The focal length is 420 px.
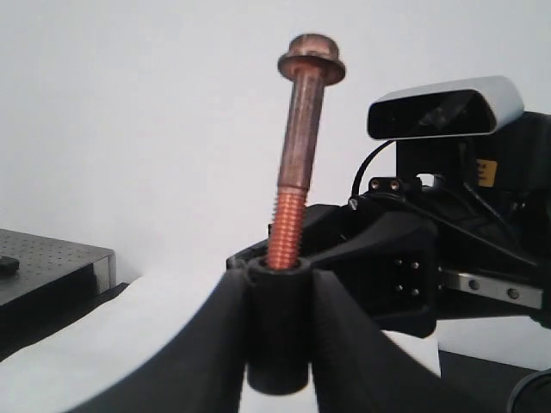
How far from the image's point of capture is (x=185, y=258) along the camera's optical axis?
2.613 ft

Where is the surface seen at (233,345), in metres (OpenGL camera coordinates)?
(-0.009, -0.033, -0.088)

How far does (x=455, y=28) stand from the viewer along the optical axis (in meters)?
0.59

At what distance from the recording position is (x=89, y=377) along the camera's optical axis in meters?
0.57

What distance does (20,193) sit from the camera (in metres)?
0.89

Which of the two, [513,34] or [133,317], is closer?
[513,34]

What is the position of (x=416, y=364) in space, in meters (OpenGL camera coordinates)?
(0.024, -0.030, -0.073)

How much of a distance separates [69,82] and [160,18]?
22.2 cm

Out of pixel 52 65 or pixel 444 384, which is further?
pixel 52 65

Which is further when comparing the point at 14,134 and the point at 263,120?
the point at 14,134

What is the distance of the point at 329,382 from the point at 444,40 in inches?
24.08

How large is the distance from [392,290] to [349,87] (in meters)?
0.51

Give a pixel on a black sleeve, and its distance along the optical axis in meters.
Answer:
[277,344], 0.103 meters

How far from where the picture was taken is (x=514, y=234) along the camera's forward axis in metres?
0.20

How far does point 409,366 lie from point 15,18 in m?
0.96

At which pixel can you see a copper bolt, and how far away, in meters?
(303, 129), 0.109 meters

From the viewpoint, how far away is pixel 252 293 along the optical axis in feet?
0.35

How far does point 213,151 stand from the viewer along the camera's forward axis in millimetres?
733

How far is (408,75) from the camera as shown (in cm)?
62.2
